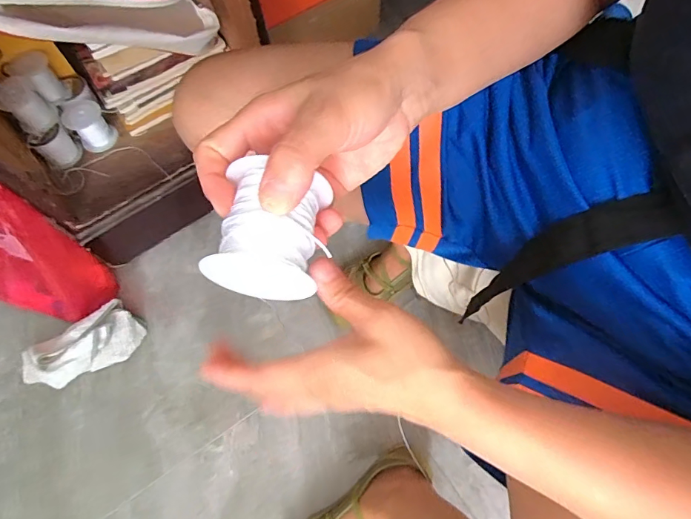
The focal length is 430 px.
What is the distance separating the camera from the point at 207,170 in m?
0.226

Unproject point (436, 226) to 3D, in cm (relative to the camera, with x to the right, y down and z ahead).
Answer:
(9.3, -3.4, 44.0)

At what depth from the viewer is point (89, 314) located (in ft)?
2.214

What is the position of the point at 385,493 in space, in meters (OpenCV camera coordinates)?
(0.048, 0.285, 0.525)

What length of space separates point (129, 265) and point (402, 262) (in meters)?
0.469

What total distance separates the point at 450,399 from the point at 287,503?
473 mm

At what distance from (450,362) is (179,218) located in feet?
2.029

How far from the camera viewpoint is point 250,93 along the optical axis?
0.381m

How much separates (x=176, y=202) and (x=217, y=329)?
0.218 m

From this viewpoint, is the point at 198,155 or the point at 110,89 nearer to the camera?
the point at 198,155

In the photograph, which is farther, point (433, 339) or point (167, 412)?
point (167, 412)

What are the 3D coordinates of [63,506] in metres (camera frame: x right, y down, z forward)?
(-0.398, 0.349, 0.607)

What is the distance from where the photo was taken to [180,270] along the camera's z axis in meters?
0.738

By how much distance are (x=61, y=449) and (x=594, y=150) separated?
77.1cm

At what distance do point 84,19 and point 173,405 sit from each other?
53.0 cm

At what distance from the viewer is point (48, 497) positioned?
613 millimetres

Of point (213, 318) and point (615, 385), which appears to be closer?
point (615, 385)

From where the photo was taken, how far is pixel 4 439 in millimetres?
650

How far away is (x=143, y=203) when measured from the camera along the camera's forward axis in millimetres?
666

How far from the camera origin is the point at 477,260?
43.1 cm

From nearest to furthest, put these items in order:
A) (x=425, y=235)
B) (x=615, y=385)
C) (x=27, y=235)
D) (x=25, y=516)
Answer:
(x=615, y=385), (x=425, y=235), (x=27, y=235), (x=25, y=516)

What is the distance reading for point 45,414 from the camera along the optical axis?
2.166ft

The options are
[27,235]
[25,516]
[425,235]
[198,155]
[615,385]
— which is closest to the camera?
[198,155]
